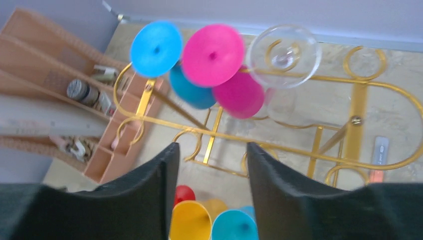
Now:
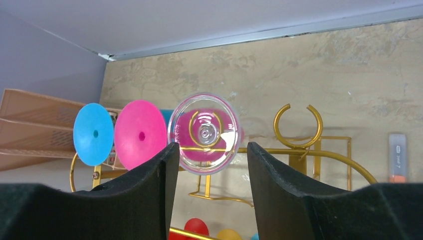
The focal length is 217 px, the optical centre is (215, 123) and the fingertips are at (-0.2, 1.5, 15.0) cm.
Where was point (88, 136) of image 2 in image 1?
[147, 52]
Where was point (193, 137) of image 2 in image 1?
[268, 61]
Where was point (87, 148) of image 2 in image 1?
[146, 61]
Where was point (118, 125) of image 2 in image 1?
[189, 43]
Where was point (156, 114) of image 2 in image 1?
[235, 37]
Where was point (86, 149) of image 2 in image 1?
[144, 62]
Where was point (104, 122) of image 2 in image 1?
[169, 41]
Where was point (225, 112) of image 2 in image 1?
[304, 42]
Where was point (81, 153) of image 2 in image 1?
[137, 65]
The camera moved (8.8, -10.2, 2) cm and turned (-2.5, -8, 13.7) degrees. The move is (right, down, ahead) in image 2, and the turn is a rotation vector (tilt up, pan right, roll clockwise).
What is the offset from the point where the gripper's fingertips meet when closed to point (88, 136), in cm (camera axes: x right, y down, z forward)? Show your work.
Same point in image 1: (147, 52)
Lens distortion: small
Without the rotation = (147, 52) rotated by (2.5, 8, -13.7) degrees = (163, 59)
Disparity in y = 59 − 136 = -77 px
Pixels from centre = 59 − 123 = -64 px
Depth = (focal length × move down − pixels from centre × move ahead) / disparity = (217 × (-10.2) − (-64) × 2) / (-77) = (-2213.4 − (-128)) / (-77) = -2085.4 / (-77) = 27.1 cm
Right of the camera ≈ -16.1 cm
Down from the camera ≈ 1.7 cm
From the fingertips = (right, down, depth) − fingertips = (-16.1, 1.7, 27.1) − (-0.2, 1.5, 15.0) = (-15.9, 0.2, 12.1) cm
Would the fingertips close on that exact spot? no
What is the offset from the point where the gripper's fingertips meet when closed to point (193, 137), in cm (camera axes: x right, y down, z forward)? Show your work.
Same point in image 1: (268, 61)
Lens distortion: small
Without the rotation = (268, 61) rotated by (2.5, 8, -13.7) degrees = (284, 33)
Disparity in y = 33 − 137 = -104 px
Pixels from centre = 33 − 123 = -90 px
Depth = (focal length × move down − pixels from centre × move ahead) / disparity = (217 × (-10.2) − (-90) × 2) / (-104) = (-2213.4 − (-180)) / (-104) = -2033.4 / (-104) = 19.6 cm
Right of the camera = (x − centre x) × depth / focal length = (193 − 215) × 19.6 / 217 = -2.0 cm
Down from the camera = (y − centre y) × depth / focal length = (137 − 123) × 19.6 / 217 = 1.3 cm
From the fingertips = (right, down, depth) − fingertips = (-2.0, 1.3, 19.6) − (-0.2, 1.5, 15.0) = (-1.8, -0.2, 4.6) cm
Would the fingertips close on that exact spot? no
